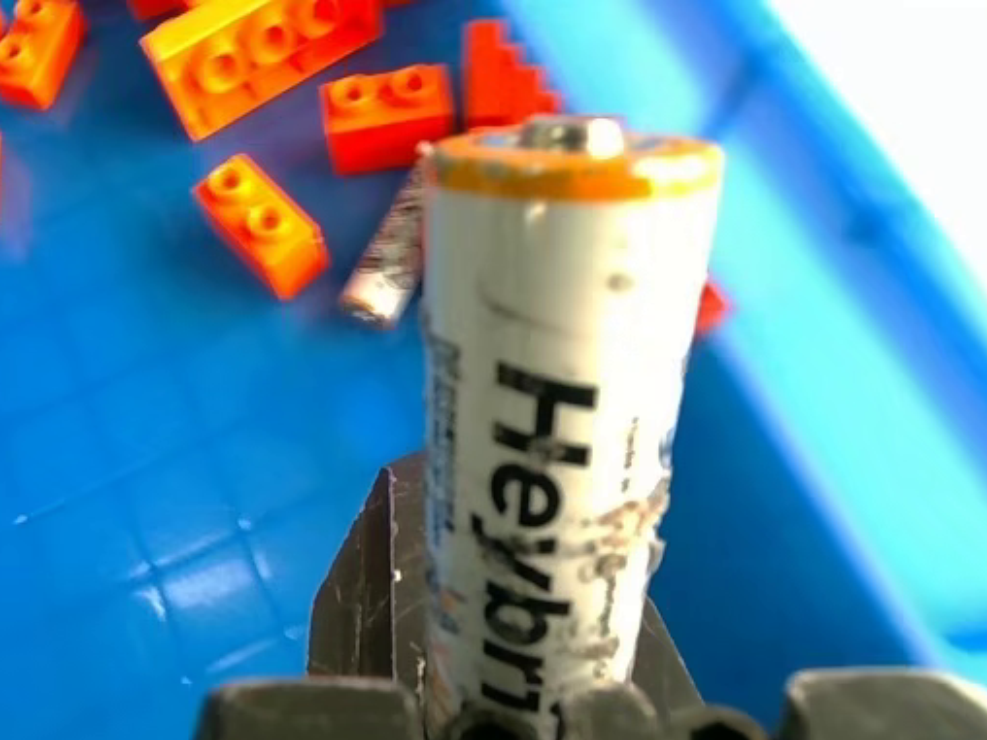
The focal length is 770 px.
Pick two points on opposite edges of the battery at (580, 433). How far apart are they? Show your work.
Physical size ≈ 2.0 cm
Edge pixels: (428, 428), (670, 437)
Apparent size = √((670 − 428)² + (437 − 428)²) = 242 px
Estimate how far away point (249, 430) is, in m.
0.184
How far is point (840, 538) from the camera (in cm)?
15.7
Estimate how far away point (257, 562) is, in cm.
17.4
